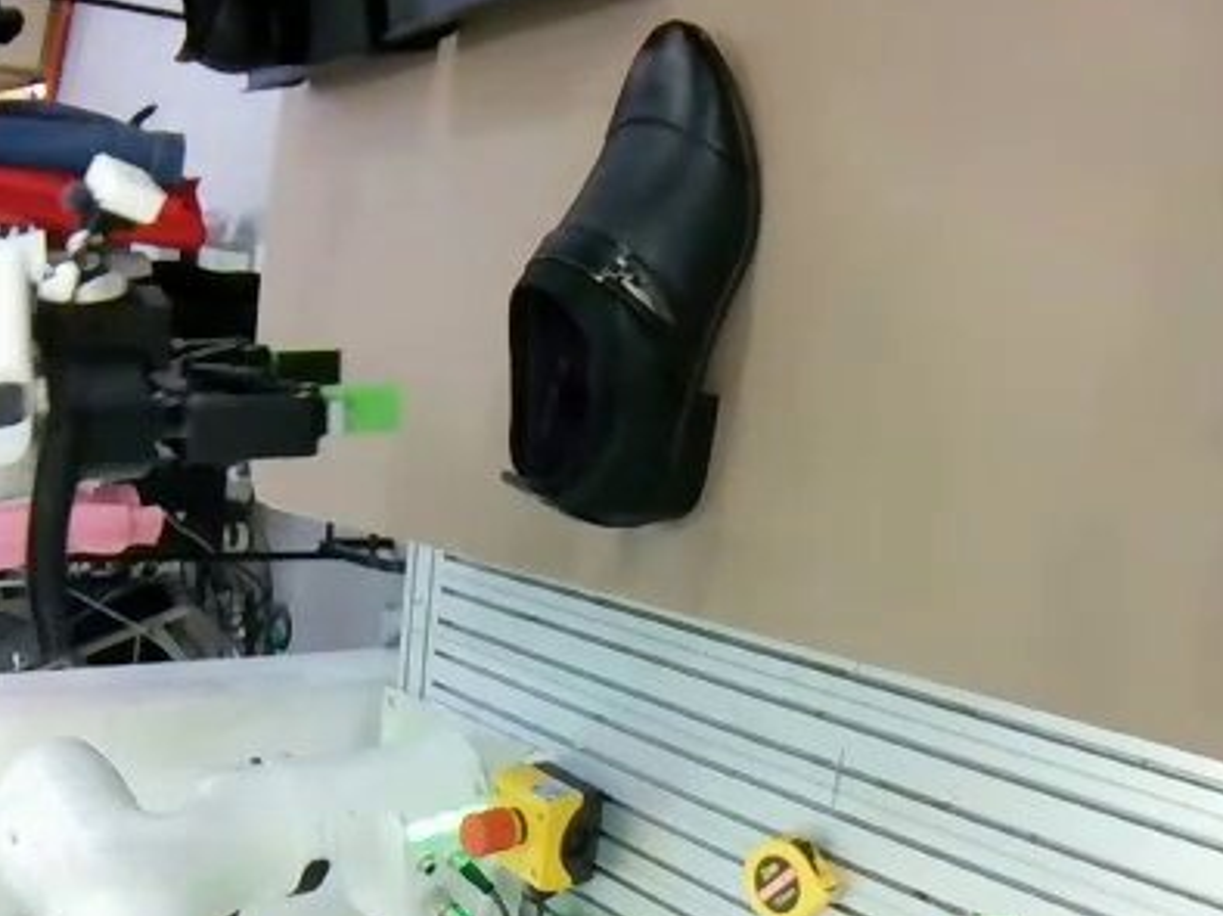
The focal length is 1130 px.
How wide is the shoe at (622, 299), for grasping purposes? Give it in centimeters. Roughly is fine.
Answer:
10 centimetres
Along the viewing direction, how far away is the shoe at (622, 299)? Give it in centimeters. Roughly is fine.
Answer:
53 centimetres
